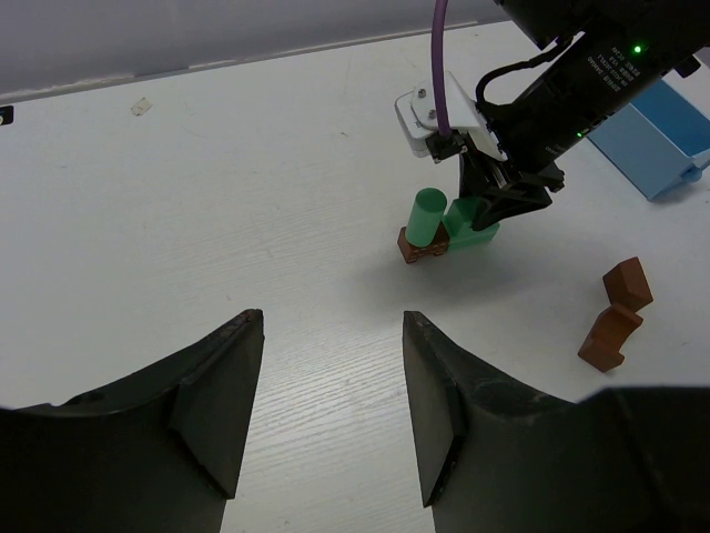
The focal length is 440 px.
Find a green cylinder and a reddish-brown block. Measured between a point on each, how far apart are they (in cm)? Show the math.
Green cylinder: at (429, 202), depth ≈ 39.7 cm
Reddish-brown block: at (617, 322), depth ≈ 42.1 cm
Offset across the image ≈ 22.0 cm
Depth offset = 42.1 − 39.7 = 2.4 cm
Straight-line distance = √(offset across the image² + depth offset²) = √(22.0² + 2.4²) = 22.1 cm
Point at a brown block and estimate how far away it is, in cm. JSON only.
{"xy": [627, 283], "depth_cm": 43.3}
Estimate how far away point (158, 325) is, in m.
0.42
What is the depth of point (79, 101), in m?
0.56
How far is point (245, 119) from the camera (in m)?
0.56
